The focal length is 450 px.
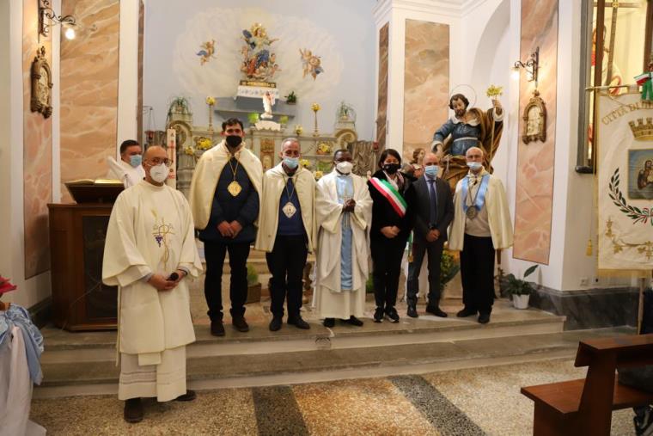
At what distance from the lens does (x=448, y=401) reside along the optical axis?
136 inches

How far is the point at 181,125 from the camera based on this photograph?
372 inches

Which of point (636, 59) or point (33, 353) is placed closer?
point (33, 353)

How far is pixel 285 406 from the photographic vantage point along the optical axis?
3289 millimetres

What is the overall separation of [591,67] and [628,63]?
0.48 metres

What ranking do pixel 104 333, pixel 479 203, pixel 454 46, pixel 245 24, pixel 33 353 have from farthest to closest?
pixel 245 24
pixel 454 46
pixel 479 203
pixel 104 333
pixel 33 353

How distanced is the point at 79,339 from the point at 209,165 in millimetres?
1827

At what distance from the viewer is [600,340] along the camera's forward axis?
7.47ft

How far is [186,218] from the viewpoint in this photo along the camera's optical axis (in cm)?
322

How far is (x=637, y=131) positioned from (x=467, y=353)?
99.5 inches

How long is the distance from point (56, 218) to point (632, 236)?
5237 millimetres

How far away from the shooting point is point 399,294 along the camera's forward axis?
231 inches

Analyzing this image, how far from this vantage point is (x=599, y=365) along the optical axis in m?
2.15

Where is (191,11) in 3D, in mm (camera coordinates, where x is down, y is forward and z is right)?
(-4814, 10562, -3159)

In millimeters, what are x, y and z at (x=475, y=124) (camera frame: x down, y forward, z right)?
(-1223, 5910, 1947)

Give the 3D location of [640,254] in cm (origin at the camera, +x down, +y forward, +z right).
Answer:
(33, 412, 286)

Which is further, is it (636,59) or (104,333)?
(636,59)

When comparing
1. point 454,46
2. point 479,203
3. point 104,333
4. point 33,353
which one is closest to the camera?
point 33,353

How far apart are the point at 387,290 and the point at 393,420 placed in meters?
1.63

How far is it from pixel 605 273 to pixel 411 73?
562 centimetres

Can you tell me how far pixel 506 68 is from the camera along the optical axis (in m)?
8.02

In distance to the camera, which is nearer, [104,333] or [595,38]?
[104,333]

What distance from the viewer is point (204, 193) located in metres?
3.83
